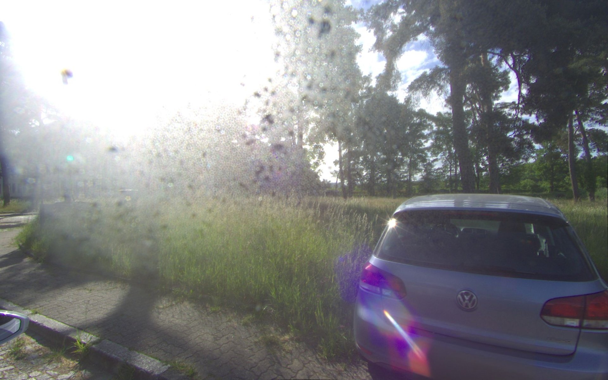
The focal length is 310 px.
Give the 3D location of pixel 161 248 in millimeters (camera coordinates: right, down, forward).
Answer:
(-2469, 883, 5394)

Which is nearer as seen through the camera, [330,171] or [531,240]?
[531,240]

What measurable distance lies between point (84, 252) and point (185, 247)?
2632mm

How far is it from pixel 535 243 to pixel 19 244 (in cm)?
1197

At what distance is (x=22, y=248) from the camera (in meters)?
8.12

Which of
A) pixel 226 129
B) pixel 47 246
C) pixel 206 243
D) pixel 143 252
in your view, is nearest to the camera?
pixel 206 243

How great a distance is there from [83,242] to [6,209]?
27941 millimetres

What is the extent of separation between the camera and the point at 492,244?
3.92 metres

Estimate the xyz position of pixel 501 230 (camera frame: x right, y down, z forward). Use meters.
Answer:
(1.29, 0.22, 2.04)

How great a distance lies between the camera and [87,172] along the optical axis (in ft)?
183

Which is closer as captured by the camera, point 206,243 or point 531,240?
point 531,240

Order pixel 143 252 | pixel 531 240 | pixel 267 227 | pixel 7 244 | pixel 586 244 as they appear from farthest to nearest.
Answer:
pixel 7 244
pixel 143 252
pixel 267 227
pixel 531 240
pixel 586 244

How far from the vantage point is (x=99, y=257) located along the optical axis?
19.8 ft

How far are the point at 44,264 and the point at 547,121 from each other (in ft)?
37.8

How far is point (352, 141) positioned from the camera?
20163 mm

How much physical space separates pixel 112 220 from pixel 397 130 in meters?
47.2

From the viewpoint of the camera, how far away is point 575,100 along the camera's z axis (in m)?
6.28

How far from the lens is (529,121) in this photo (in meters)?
6.50

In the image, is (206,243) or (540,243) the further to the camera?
(206,243)

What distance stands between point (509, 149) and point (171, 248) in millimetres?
6917

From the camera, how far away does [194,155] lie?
2502 centimetres

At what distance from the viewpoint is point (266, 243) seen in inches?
202

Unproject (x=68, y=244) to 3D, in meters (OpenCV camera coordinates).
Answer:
(-5.17, 1.03, 6.82)
